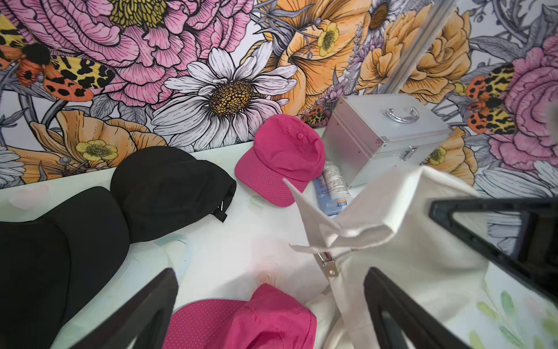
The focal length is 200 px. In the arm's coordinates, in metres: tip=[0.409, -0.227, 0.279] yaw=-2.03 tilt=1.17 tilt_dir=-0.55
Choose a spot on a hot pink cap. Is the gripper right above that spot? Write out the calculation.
Hot pink cap: pixel (242, 323)
Going straight down, the gripper lands at: (241, 320)
Offset right in the picture ≈ 0.000 m
Offset up in the picture ≈ -0.003 m
Picture right, in the arm's axes = (cos(yaw), sin(yaw)) = (cos(-2.03), sin(-2.03)) = (-0.443, -0.896)
Picture up, in the arm's axes = (-sin(yaw), cos(yaw)) = (0.896, -0.443)
Move = offset right × picture right + offset up × picture up = 0.000 × (-0.443, -0.896) + (-0.003) × (0.896, -0.443) = (-0.003, 0.001) m
Goal = tip + move = (0.409, -0.227) + (-0.003, 0.001) = (0.406, -0.226) m
Length of the move = √((-0.003)² + 0.001²) = 0.003 m
Lined up (within 0.02 m)? 0.003 < 0.02, so yes
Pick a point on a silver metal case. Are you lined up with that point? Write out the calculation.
Silver metal case: pixel (386, 132)
Going straight down, the gripper lands at: (241, 320)
Offset right in the picture ≈ 0.268 m
Offset up in the picture ≈ 0.295 m
Picture right, in the arm's axes = (cos(yaw), sin(yaw)) = (cos(-2.03), sin(-2.03)) = (-0.443, -0.896)
Picture up, in the arm's axes = (-sin(yaw), cos(yaw)) = (0.896, -0.443)
Move = offset right × picture right + offset up × picture up = 0.268 × (-0.443, -0.896) + 0.295 × (0.896, -0.443) = (0.146, -0.371) m
Goal = tip + move = (0.409, -0.227) + (0.146, -0.371) = (0.555, -0.598) m
Length of the move = √(0.146² + (-0.371)²) = 0.399 m
Lined up (within 0.02 m)? 0.399 ≥ 0.02, so no
